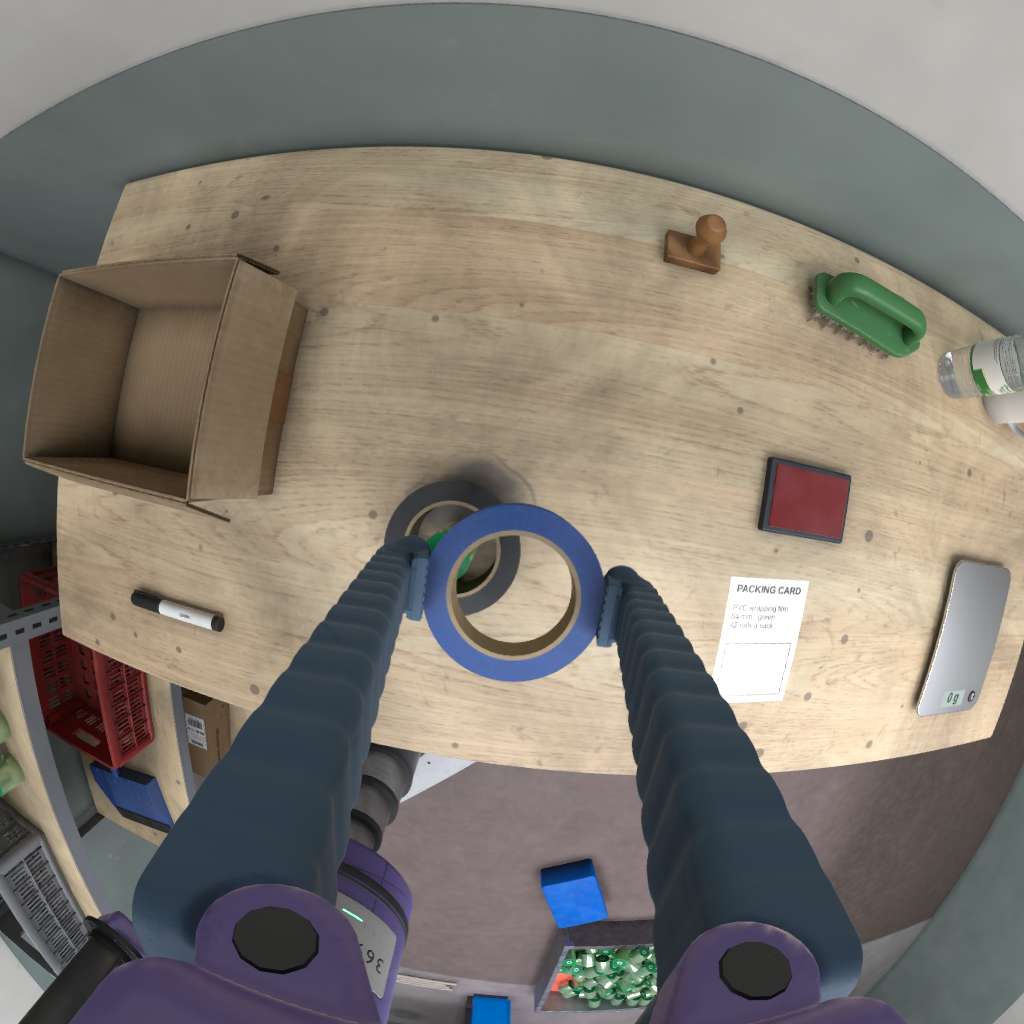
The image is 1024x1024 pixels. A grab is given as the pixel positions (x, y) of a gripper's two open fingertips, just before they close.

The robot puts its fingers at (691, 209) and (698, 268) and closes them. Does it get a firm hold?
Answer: Yes

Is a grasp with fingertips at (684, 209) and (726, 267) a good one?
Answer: Yes

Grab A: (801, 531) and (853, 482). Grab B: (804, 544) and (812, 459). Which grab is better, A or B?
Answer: B

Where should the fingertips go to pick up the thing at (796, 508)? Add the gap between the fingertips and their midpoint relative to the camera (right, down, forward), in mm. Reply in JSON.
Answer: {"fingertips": [[797, 544], [810, 458]], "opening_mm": 90, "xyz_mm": [304, -11, 435]}

